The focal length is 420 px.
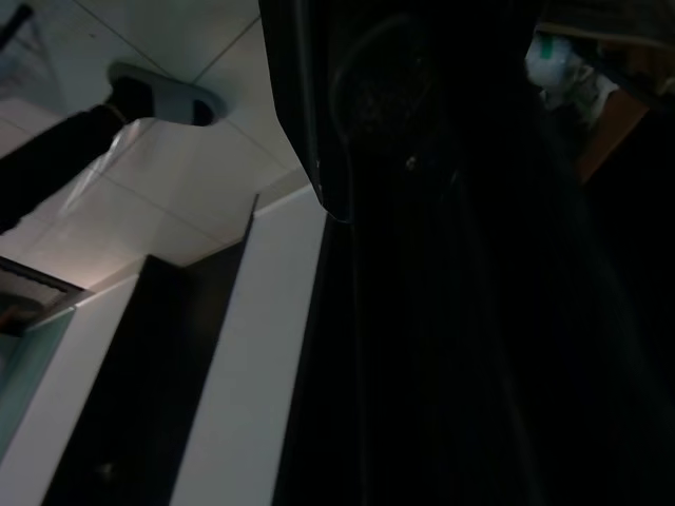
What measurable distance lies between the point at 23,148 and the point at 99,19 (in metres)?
0.304

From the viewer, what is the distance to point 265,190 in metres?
1.237

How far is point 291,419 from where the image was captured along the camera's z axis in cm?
75.4

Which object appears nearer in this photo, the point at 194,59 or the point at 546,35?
the point at 546,35

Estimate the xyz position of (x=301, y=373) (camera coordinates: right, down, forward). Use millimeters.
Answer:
(-74, 214, 790)

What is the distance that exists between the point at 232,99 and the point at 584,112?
0.749 m

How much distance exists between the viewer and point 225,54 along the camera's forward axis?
877 mm

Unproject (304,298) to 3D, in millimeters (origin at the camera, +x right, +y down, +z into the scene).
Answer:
(-77, 81, 886)

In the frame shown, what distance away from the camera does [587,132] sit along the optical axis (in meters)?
0.821

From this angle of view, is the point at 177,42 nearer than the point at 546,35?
No

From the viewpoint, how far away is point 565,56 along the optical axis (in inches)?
24.46

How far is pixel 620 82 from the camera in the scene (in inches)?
26.88

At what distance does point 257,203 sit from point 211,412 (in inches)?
22.82

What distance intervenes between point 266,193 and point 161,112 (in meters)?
0.364

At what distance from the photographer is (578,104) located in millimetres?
793

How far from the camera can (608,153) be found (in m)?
0.776

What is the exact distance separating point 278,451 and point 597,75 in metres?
0.887

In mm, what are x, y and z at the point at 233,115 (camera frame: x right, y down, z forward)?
(-261, -355, 1018)

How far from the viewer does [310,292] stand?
34.71 inches

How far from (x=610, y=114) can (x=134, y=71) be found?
98.7cm

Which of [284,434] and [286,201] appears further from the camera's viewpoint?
[286,201]
